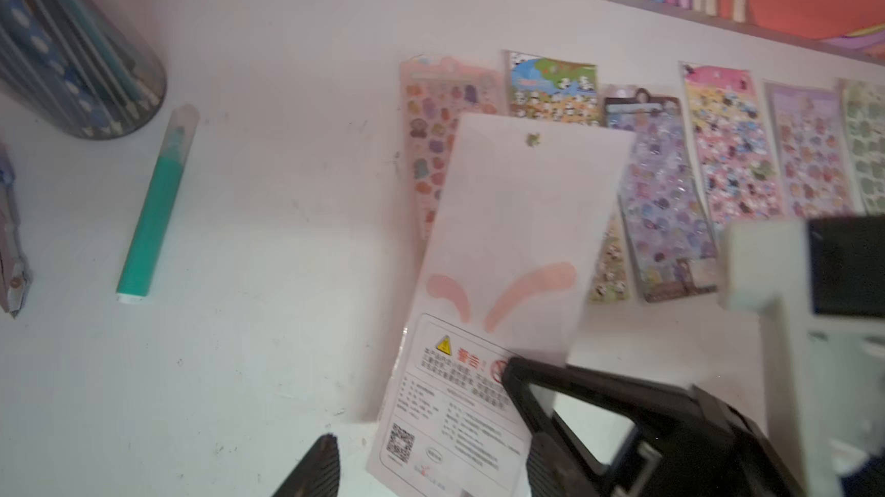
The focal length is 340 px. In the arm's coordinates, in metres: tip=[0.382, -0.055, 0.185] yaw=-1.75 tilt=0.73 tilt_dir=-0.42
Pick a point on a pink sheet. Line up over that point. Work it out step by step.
Pink sheet: at (428, 122)
Going straight down, the gripper lands at: (390, 400)
Error right in the image ≈ 0.032 m
Error up in the image ≈ 0.209 m
Image right, in the arm's axes = (cos(yaw), sin(yaw)) = (cos(-1.75), sin(-1.75)) = (-0.178, -0.984)
Image up, in the arm's axes = (-sin(yaw), cos(yaw)) = (0.984, -0.178)
Move = error right · image right + error up · image up = 0.032 · (-0.178, -0.984) + 0.209 · (0.984, -0.178) = (0.200, -0.069) m
New position = tip + move = (0.382, -0.055) + (0.200, -0.069) = (0.582, -0.124) m
Distance to move = √(0.200² + (-0.069)²) = 0.212 m
Lined up before moving (within 0.02 m)? 0.212 ≥ 0.02, so no
